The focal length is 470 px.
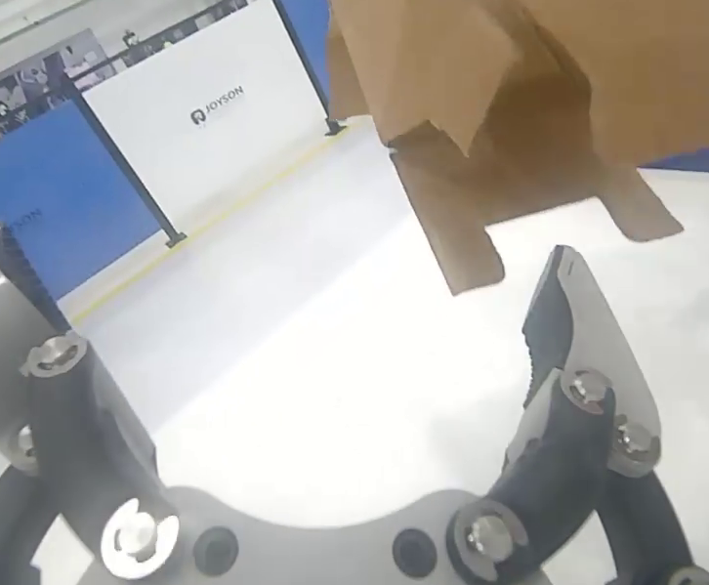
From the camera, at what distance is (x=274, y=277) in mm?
2229

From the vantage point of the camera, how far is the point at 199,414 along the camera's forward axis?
58.3 centimetres

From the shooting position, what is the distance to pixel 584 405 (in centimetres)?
8.4

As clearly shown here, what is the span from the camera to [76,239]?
273.8cm

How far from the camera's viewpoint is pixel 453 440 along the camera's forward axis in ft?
1.401

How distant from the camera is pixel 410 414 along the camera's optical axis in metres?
0.466

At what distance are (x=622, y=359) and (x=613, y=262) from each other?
0.469 m

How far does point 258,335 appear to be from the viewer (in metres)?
1.925

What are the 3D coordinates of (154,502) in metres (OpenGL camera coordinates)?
(-0.027, -0.029, -0.065)

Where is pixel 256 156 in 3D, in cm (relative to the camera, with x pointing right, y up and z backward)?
(-71.1, 98.2, -328.0)

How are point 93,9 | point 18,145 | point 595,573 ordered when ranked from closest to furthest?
point 595,573 → point 18,145 → point 93,9

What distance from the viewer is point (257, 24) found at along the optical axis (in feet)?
9.658

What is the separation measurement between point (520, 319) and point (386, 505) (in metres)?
0.226

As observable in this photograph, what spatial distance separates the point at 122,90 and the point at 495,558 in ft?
10.409

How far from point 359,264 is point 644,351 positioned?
381 millimetres

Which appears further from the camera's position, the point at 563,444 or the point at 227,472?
the point at 227,472

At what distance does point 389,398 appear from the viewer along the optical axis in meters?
0.490

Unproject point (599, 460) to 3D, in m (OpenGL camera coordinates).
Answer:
(0.038, -0.026, -0.077)

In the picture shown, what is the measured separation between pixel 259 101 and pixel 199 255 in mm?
1208

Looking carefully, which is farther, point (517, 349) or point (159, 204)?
point (159, 204)

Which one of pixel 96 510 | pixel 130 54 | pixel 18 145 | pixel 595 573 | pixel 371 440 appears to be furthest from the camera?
pixel 130 54

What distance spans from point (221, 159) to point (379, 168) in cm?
116.5

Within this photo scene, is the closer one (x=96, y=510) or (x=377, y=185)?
(x=96, y=510)
